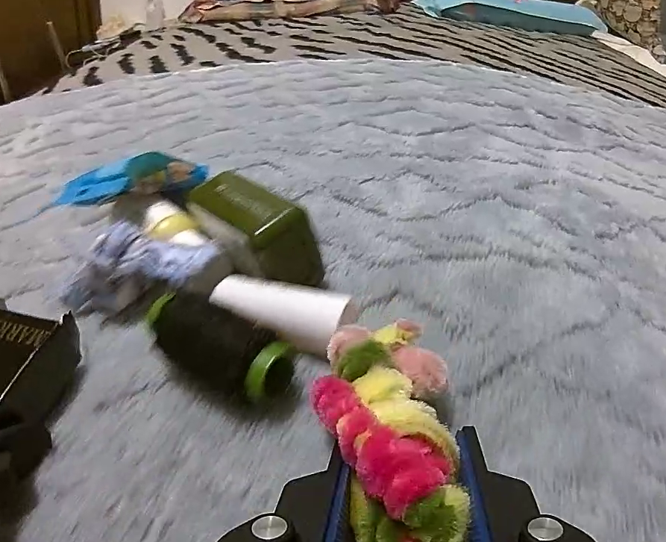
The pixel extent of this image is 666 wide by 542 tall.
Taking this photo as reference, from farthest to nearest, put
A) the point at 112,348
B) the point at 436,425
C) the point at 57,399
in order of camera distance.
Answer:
the point at 112,348
the point at 57,399
the point at 436,425

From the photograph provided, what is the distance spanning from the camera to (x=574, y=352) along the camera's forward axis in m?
0.145

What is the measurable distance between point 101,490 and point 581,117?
0.471 meters

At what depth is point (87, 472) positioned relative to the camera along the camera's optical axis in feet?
0.395

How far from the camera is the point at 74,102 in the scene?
53.9 cm

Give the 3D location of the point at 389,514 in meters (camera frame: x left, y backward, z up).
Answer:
(-0.011, -0.085, -0.050)

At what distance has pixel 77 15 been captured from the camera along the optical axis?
1.572 metres

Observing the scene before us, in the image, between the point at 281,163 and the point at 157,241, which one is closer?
the point at 157,241

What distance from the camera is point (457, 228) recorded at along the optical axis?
21.8 centimetres

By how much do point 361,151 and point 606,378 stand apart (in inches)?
8.57

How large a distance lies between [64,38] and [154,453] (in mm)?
2067

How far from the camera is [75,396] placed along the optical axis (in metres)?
0.149

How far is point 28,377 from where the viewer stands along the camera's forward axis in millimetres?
130

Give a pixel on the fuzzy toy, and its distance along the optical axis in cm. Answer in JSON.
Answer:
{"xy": [394, 459], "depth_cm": 8.7}

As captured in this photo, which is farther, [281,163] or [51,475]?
[281,163]

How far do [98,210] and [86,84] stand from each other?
0.693 m

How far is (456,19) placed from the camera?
1.173m

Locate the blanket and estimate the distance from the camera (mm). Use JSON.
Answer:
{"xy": [626, 257], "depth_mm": 201}

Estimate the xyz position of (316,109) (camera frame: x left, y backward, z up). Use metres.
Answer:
(0.017, -0.388, 0.142)
